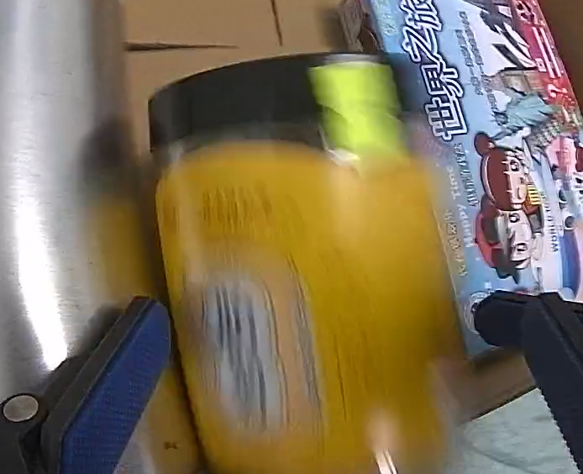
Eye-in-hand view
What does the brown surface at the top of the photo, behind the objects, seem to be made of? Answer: Cardboard
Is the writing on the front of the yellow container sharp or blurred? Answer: It is blurred, apparently by motion.
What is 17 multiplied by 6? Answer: 17 multiplied by 6 is 102.
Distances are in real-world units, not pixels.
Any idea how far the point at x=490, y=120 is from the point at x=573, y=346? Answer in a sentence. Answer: The actual distance between the point at x=490, y=120 and the point at x=573, y=346 is close to 18.2 centimetres.
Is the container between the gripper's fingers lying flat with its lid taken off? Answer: No, its lid is on.
